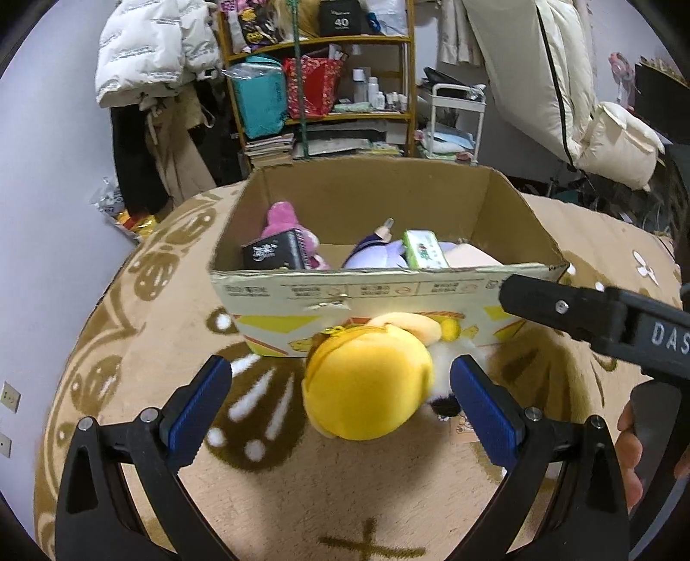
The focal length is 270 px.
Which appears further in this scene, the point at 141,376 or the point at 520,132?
the point at 520,132

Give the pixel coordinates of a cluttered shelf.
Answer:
[319, 73]

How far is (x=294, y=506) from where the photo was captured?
0.462ft

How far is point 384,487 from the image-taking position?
150mm

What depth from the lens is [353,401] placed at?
0.152m

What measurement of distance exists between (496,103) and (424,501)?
124.2 cm

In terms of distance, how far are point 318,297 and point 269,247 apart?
5.9cm

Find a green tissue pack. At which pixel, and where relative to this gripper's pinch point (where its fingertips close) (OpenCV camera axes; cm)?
[424,250], offset (6.4, -5.8, 6.4)

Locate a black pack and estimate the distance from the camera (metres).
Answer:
(273, 252), 0.183 metres

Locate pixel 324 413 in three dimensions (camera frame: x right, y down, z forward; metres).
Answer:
(-0.011, 0.085, 0.158)

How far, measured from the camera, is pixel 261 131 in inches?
34.08

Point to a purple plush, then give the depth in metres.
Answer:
[374,256], 0.187 metres

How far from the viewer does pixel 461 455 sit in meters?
0.159

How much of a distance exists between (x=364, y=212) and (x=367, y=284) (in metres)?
0.152

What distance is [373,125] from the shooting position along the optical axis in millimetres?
946

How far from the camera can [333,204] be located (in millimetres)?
266

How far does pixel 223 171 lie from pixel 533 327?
119.5cm

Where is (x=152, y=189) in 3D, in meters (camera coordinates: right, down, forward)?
(-0.726, -0.354, 0.786)

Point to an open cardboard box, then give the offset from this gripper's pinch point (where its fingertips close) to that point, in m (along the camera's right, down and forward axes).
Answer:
(328, 291), offset (-0.007, -0.030, 0.017)

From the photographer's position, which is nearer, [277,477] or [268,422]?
[277,477]

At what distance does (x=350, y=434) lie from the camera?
0.157 m

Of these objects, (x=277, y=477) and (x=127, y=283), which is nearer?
(x=277, y=477)

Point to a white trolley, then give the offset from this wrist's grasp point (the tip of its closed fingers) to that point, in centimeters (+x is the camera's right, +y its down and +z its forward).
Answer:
[458, 103], offset (38.3, -61.7, 53.5)
